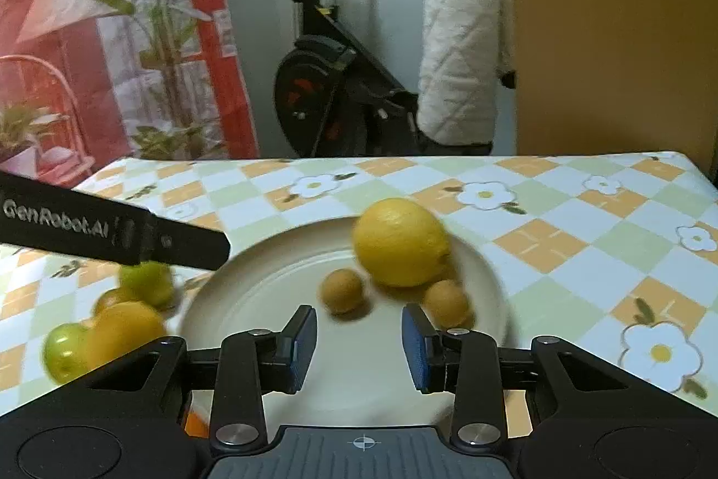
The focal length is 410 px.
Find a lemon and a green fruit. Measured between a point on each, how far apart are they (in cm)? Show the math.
Lemon: pixel (400, 243), depth ≈ 24.1 cm
Green fruit: pixel (150, 280), depth ≈ 27.1 cm
Difference across the image ≈ 18.0 cm
Depth difference = 27.1 − 24.1 = 3.0 cm
Distance = √(difference across the image² + depth difference²) = √(18.0² + 3.0²) = 18.2 cm
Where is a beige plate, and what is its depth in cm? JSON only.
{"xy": [357, 382], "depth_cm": 20.7}
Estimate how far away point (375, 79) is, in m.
1.136
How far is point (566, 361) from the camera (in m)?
0.078
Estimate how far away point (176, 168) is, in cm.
55.6
